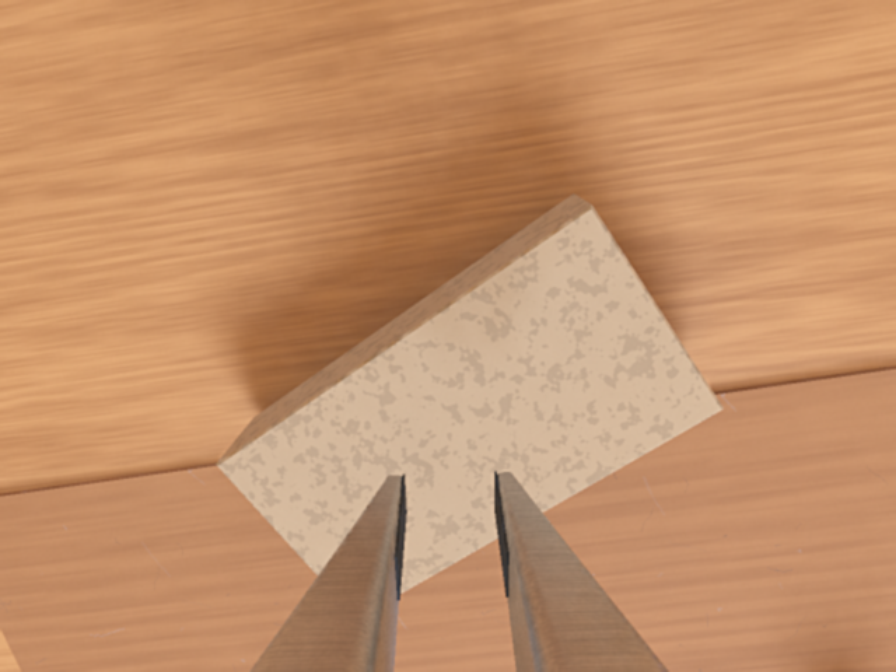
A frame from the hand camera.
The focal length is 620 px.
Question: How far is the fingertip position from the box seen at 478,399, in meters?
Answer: Distance from the claw tips to the box seen at 478,399 is estimated at 0.038 m.

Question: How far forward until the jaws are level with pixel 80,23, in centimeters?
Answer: In the gripper's forward direction, the gap from the tips to pixel 80,23 measures 9.1 cm.

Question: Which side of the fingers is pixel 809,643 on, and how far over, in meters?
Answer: Taken left-right from the claw, pixel 809,643 is located 0.154 m right.

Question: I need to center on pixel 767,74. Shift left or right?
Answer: To reach pixel 767,74, the hand has to go right.

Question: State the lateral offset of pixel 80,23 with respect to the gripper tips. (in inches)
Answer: Taken left-right from the claw, pixel 80,23 is located 4.8 in left.

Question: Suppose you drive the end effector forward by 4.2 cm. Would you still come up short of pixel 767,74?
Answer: yep

